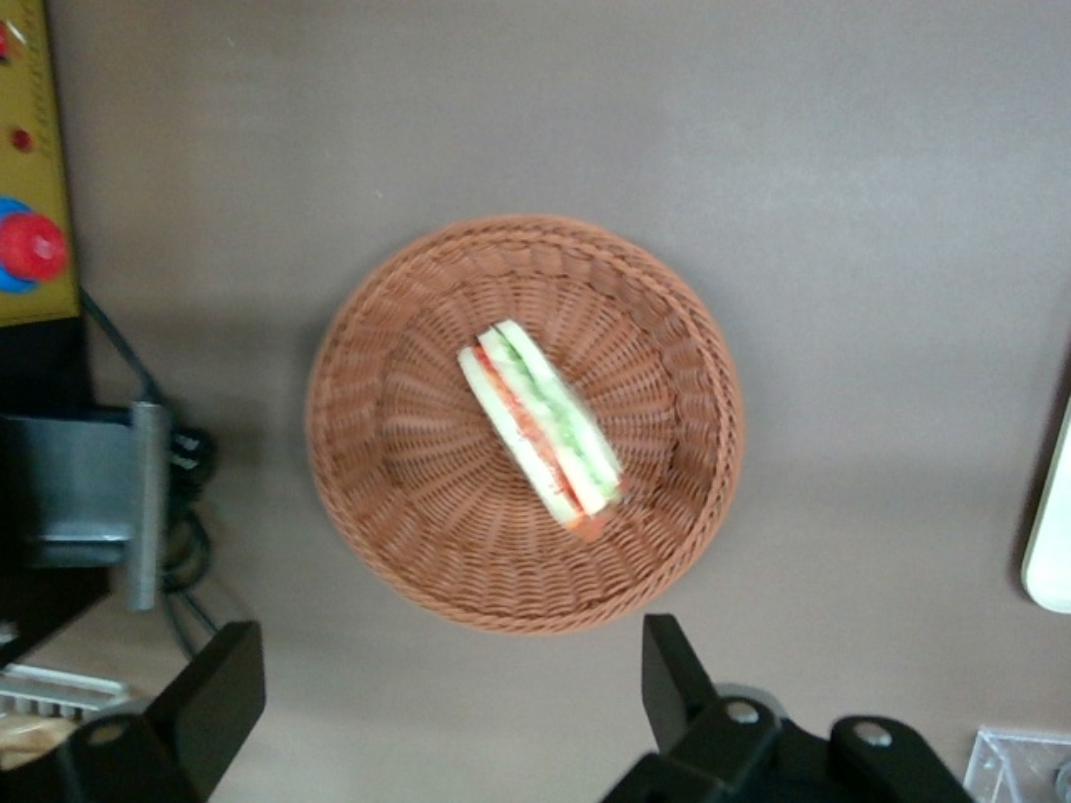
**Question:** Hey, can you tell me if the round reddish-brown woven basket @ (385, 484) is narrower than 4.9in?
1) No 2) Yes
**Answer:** 1

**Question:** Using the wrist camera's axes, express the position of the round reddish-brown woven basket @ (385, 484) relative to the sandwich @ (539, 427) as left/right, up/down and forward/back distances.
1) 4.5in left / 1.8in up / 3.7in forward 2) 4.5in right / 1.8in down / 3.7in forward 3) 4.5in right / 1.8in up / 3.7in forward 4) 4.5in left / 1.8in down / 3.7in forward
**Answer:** 4

